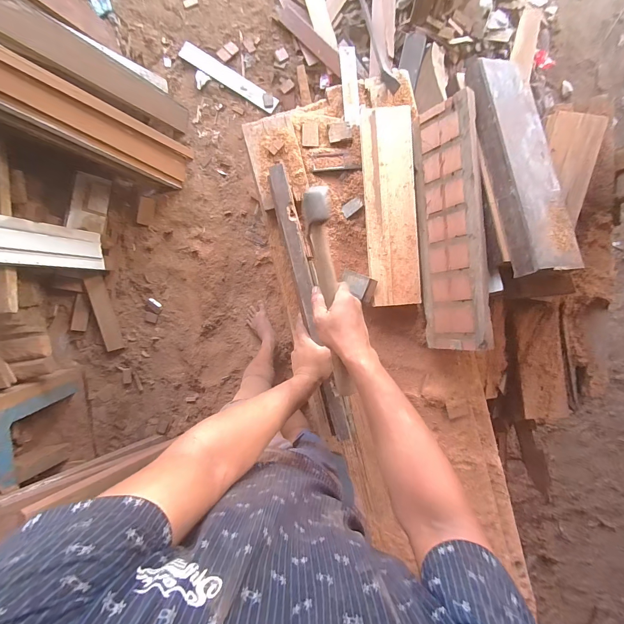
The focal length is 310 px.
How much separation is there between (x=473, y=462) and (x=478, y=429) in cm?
7.8

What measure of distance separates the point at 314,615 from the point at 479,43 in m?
1.751

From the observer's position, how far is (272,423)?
18.24 inches

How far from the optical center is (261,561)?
248 millimetres

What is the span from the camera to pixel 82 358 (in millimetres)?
1403

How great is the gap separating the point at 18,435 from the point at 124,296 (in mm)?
645

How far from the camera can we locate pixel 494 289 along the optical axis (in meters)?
0.651

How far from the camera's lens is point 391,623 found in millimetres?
222

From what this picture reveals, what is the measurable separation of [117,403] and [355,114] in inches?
57.18

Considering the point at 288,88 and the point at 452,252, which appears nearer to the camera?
the point at 452,252

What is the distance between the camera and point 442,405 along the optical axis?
0.725 m

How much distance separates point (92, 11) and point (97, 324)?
128.9 centimetres

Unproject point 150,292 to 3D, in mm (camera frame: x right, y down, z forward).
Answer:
(-733, -89, 1388)

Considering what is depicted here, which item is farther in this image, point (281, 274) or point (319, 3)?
point (319, 3)

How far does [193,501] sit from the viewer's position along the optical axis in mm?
307

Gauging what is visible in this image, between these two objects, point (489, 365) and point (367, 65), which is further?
point (367, 65)

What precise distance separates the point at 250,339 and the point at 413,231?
0.902 meters

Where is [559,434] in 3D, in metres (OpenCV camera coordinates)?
(1.203, 0.596, 1.483)

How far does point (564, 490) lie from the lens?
1.513 meters

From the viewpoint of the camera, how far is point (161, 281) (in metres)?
1.353

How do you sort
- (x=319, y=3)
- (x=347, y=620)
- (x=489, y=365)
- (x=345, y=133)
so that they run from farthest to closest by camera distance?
1. (x=319, y=3)
2. (x=489, y=365)
3. (x=345, y=133)
4. (x=347, y=620)

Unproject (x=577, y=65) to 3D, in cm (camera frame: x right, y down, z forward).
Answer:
(118.6, -110.1, 136.4)

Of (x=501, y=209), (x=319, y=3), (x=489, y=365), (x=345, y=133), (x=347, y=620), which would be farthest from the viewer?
(x=319, y=3)
